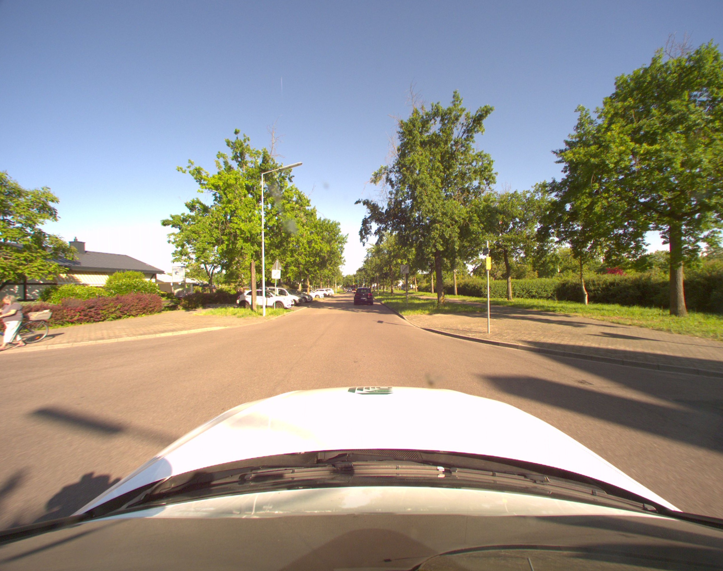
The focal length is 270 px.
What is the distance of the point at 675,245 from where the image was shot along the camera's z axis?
9780 millimetres

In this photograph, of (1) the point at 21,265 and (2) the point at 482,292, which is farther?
(2) the point at 482,292

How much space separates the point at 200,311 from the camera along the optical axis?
63.2ft

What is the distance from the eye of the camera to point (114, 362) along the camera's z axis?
248 inches

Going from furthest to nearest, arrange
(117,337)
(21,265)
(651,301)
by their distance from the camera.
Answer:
(651,301) → (21,265) → (117,337)

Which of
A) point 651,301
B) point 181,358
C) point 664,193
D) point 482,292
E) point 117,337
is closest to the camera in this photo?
point 181,358

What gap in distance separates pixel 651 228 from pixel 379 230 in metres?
13.7

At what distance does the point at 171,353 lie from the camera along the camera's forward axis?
6.97m

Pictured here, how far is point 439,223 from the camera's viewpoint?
45.7 feet

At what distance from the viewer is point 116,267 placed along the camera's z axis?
21.8m

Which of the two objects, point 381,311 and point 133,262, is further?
point 133,262

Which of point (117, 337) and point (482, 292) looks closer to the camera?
point (117, 337)

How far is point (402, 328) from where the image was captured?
10.6 m

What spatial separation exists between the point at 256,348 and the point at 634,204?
17.0m

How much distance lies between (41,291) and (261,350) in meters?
20.9

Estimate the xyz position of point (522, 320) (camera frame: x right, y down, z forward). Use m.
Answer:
(6.51, 1.53, 11.32)

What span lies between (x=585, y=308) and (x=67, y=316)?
24.8 metres

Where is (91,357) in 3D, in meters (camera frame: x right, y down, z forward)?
(-6.95, 1.83, 6.82)

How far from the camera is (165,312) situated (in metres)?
17.9

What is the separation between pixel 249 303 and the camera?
20108mm

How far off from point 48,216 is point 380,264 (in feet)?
115

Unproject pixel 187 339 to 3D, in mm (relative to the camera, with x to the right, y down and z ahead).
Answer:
(-6001, 1843, 9070)

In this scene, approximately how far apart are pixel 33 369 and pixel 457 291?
4137 centimetres
